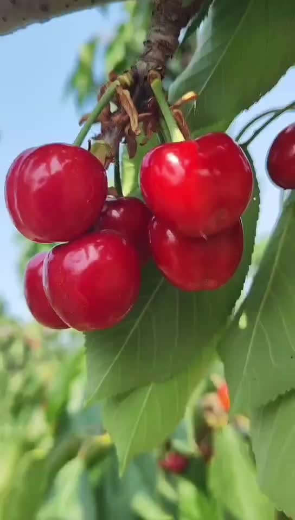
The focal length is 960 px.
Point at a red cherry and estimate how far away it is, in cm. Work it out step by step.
Position in the image: (198, 183)
Endpoints: (140, 186), (252, 181)
Size in the image = sqrt((252 - 140)^2 + (186 - 181)^2) = 112 px
Physical size: about 2.5 cm
Distance = focal length * physical size / size in the image = 960 * 2.5 / 112 = 21.4 cm
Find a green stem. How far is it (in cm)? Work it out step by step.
Position in the image: (96, 112)
Endpoints: (75, 145), (117, 80)
Size in the image = sqrt((117 - 75)^2 + (145 - 80)^2) = 77 px
Physical size: about 1.9 cm
Distance = focal length * physical size / size in the image = 960 * 1.9 / 77 = 23.7 cm
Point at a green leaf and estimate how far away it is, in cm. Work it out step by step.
Position in the image: (163, 329)
Endpoints: (88, 394), (257, 215)
Size in the image = sqrt((257 - 88)^2 + (394 - 215)^2) = 246 px
Physical size: about 7.0 cm
Distance = focal length * physical size / size in the image = 960 * 7.0 / 246 = 27.3 cm
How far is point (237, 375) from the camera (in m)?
0.263
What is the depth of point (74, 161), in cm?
21.8
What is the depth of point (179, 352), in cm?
27.5
